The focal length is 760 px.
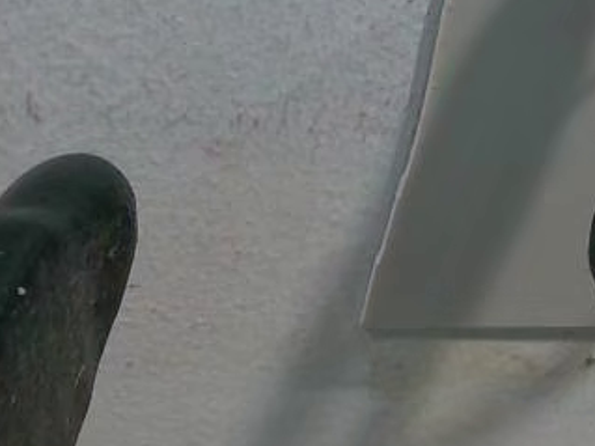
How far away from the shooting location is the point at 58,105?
169 millimetres

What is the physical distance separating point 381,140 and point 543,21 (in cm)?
4.9

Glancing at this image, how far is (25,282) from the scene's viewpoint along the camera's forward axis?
0.07 meters

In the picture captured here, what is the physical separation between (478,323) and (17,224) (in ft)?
0.58

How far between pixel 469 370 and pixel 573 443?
2.37 inches

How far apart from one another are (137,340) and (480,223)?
0.10 m

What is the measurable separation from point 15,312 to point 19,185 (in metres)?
0.03

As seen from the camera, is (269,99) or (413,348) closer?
(269,99)

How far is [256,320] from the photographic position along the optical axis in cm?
21.4

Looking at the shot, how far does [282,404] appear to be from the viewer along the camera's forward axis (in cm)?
23.4

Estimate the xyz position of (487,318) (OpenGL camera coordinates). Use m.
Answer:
(0.057, -0.028, -0.230)

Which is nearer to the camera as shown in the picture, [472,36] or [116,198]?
[116,198]

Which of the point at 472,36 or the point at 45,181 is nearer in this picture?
the point at 45,181

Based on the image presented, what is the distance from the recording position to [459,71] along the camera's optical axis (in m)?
0.18

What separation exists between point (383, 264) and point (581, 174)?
59mm

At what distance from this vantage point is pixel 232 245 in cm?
19.9

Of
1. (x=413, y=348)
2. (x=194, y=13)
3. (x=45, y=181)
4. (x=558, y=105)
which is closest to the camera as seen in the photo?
(x=45, y=181)

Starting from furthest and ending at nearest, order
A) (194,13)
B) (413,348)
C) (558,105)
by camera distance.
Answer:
(413,348), (558,105), (194,13)

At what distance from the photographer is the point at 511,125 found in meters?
0.19

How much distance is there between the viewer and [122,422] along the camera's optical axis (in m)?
0.23

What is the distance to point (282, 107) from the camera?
0.18m

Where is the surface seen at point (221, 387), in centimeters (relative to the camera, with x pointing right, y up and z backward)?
(-2.2, -4.7, -22.6)

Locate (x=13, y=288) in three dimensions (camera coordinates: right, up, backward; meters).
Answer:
(-0.025, -0.006, -0.069)
